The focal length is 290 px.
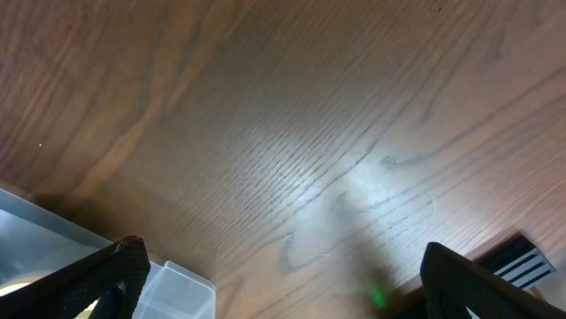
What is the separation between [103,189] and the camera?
273 mm

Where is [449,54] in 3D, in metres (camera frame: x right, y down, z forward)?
(0.142, -0.087, 0.238)

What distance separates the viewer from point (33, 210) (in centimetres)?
27.6

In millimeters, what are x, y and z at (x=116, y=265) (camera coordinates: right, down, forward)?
(-46, 30, 79)

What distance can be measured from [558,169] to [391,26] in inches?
9.54

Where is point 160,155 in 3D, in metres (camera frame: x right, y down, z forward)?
(-0.110, -0.003, 0.262)

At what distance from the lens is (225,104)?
0.24 meters

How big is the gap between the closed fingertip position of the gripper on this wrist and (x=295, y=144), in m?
0.18

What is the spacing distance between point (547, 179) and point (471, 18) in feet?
0.66

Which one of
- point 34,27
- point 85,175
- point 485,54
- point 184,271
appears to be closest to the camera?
point 34,27

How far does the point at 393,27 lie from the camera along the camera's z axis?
226 millimetres

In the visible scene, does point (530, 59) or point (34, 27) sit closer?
point (34, 27)

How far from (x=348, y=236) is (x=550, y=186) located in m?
0.22

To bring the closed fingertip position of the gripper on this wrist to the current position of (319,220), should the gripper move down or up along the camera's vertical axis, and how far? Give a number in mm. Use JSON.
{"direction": "down", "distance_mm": 31}

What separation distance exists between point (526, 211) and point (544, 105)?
12.4 centimetres

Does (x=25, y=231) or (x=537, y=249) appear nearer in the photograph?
(x=25, y=231)

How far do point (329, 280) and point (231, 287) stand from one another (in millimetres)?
118

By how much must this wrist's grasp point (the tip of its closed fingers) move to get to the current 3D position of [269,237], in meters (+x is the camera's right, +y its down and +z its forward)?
(-0.012, 0.051, 0.216)

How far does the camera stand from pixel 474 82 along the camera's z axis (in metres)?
0.25

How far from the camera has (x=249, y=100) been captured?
0.803ft

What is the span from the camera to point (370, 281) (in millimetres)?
350

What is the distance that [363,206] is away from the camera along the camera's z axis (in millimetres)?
300

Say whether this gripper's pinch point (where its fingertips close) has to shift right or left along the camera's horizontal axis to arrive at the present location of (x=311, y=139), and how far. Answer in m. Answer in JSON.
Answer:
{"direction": "right", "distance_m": 0.029}

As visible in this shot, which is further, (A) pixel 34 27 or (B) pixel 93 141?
(B) pixel 93 141

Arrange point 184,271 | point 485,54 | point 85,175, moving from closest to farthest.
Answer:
point 485,54
point 85,175
point 184,271

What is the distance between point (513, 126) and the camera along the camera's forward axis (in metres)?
0.27

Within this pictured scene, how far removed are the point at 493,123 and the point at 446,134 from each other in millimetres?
46
